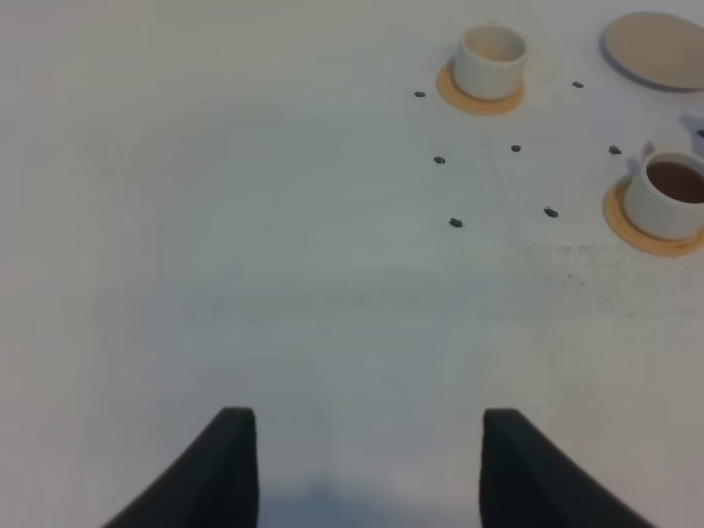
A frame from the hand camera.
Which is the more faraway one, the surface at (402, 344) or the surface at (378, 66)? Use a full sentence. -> In this photo, of the surface at (402, 344) and the surface at (378, 66), the more distant one is the surface at (378, 66).
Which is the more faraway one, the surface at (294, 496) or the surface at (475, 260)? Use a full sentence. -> In this photo, of the surface at (294, 496) and the surface at (475, 260), the more distant one is the surface at (475, 260).
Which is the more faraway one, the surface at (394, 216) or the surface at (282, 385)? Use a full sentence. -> In this photo, of the surface at (394, 216) and the surface at (282, 385), the more distant one is the surface at (394, 216).
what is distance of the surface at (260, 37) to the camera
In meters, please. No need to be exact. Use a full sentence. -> The surface at (260, 37) has a depth from the camera of 0.53 metres.
